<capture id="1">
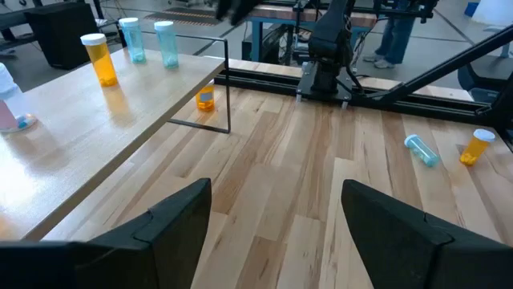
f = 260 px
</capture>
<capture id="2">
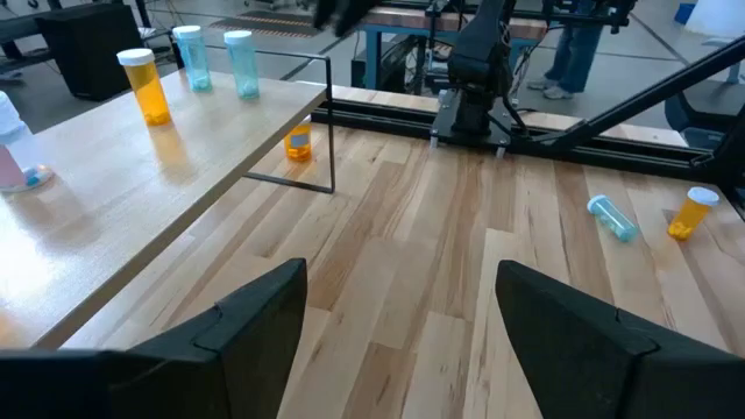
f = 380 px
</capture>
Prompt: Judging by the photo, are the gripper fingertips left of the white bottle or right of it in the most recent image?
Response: right

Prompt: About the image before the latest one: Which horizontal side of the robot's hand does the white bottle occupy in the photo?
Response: left

